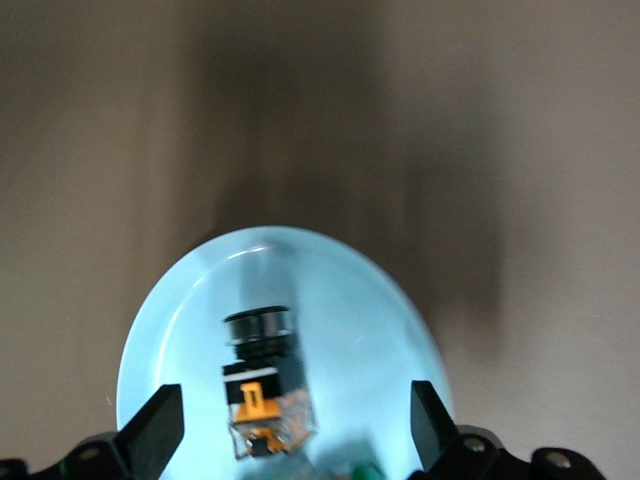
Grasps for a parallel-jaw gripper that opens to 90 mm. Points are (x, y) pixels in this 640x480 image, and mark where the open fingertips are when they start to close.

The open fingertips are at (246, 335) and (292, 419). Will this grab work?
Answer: No

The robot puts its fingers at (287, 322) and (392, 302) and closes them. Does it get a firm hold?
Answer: No

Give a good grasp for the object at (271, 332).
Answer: [[231, 305], [310, 453]]

